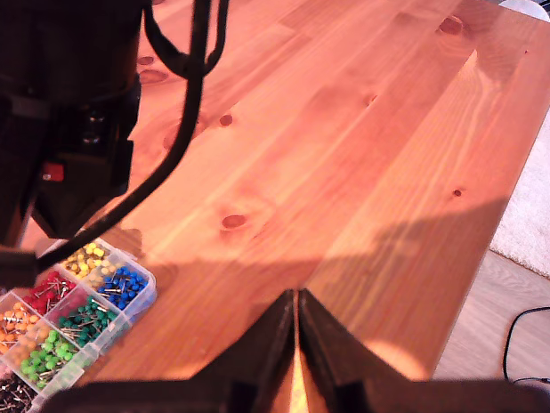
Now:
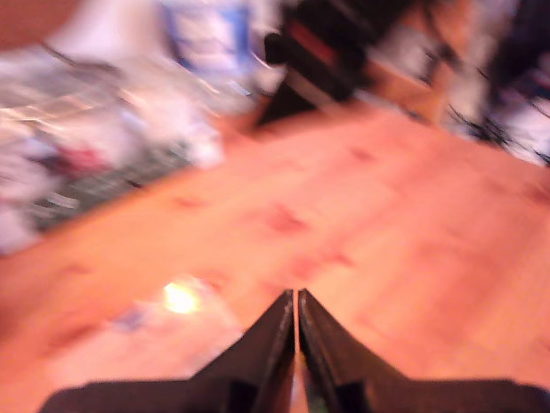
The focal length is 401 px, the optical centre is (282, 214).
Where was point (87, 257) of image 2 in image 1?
out of view
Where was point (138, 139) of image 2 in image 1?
out of view
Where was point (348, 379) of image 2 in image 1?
on the gripper
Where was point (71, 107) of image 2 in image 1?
out of view
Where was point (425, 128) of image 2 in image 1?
out of view
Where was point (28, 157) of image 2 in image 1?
out of view
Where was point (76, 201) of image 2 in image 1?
out of view
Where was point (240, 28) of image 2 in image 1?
out of view
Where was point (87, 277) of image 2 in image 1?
out of view
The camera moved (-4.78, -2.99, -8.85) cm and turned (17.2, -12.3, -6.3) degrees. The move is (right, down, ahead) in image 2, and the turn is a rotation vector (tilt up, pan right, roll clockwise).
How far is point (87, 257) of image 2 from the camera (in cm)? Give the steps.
In image 1: out of view, so can't triangulate
Depth by eye ~ 44.9 cm
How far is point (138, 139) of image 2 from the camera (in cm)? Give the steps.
In image 1: out of view, so can't triangulate
Depth by eye ~ 49.3 cm
